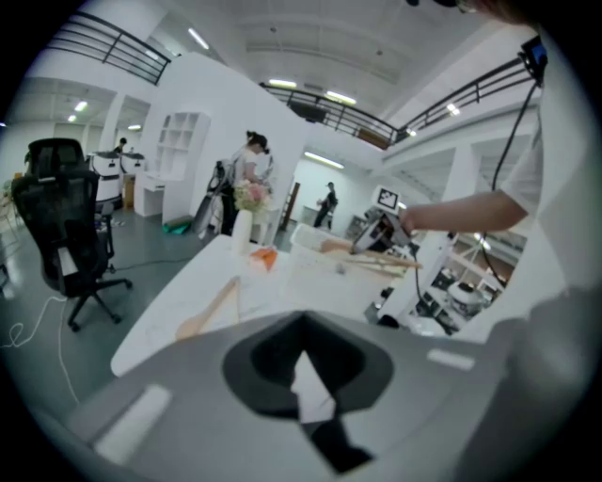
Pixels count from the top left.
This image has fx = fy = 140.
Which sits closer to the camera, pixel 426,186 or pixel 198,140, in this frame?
pixel 198,140

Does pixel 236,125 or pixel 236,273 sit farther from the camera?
pixel 236,125

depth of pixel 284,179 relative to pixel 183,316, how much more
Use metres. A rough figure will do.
about 1.7 meters

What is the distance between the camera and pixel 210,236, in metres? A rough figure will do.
about 2.0 meters

